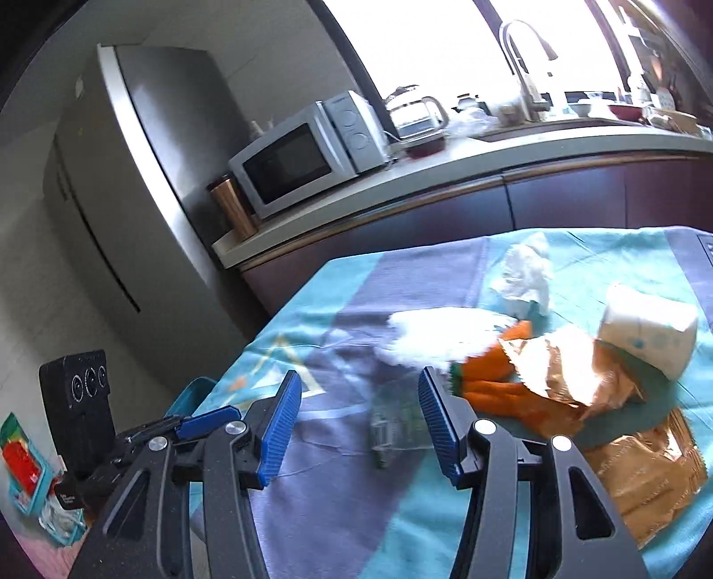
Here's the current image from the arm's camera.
please estimate depth for the spot at pixel x=274, y=148
Round it. about 0.68 m
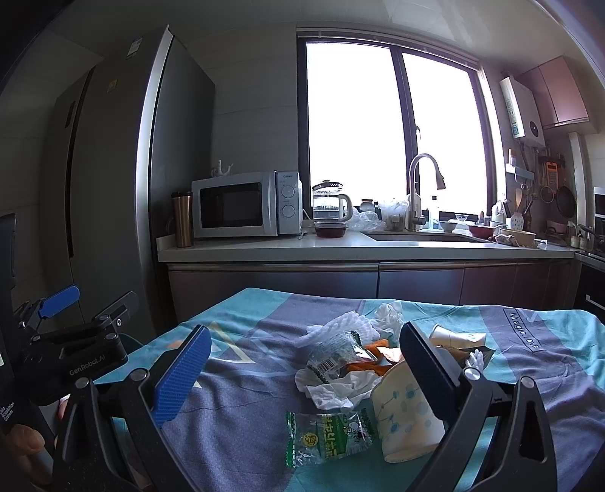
please estimate depth for the spot at pixel x=371, y=95
Round it. about 1.16 m
